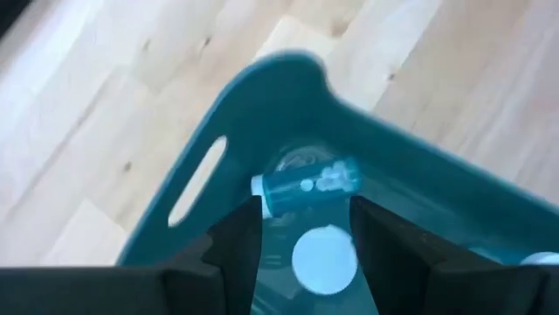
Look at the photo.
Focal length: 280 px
Increasing the gripper's distance from the teal bin at [261, 92] requires a lateral move to the right.
Toward the teal bin at [261, 92], the white-capped bottle must move in the image in this vertical direction: up.
